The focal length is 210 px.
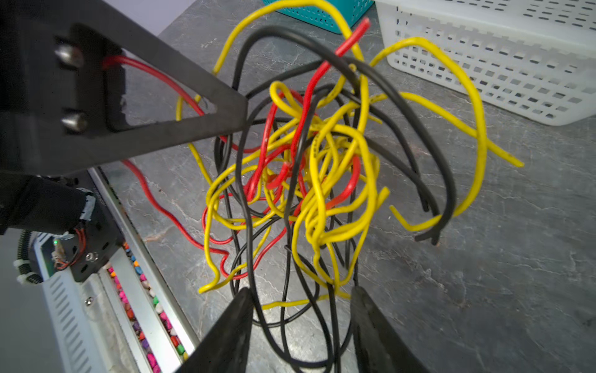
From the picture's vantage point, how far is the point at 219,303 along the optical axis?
0.225 m

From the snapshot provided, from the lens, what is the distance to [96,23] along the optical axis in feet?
0.242

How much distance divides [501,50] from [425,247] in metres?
0.167

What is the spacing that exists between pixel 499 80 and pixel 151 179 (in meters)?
0.437

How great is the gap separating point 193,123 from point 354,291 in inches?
3.88

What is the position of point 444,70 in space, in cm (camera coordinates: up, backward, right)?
(11.0, -22.7, 15.5)

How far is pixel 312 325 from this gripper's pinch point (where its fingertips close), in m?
0.131

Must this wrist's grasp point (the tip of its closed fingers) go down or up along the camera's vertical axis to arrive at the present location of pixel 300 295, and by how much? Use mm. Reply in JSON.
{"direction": "down", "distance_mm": 58}

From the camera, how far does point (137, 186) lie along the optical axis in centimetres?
31.7

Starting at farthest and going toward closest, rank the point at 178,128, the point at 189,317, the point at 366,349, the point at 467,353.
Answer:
1. the point at 189,317
2. the point at 467,353
3. the point at 178,128
4. the point at 366,349

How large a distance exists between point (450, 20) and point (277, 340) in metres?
0.295

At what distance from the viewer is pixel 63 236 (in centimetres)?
29.2

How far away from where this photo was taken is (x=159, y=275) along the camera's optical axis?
10.23 inches

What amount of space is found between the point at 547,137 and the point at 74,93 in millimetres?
355

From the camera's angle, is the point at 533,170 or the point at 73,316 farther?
the point at 73,316

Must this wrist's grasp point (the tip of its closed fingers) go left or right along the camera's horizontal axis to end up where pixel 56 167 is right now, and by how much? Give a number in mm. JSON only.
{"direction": "left", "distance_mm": 91}

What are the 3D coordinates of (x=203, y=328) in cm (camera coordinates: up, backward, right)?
(-14.7, -22.0, -10.4)

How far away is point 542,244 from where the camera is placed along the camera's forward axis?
0.180m

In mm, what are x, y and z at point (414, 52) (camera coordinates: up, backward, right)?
(130, -229, 124)

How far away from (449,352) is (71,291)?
43.2 centimetres

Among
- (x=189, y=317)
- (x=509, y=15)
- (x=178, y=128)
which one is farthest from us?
(x=189, y=317)

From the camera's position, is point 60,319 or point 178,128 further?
point 60,319

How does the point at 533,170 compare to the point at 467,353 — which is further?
the point at 533,170

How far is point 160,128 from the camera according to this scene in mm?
93

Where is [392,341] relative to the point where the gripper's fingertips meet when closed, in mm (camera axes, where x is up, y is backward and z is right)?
(10, 39, 25)

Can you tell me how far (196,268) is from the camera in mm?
246

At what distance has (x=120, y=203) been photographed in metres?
0.317
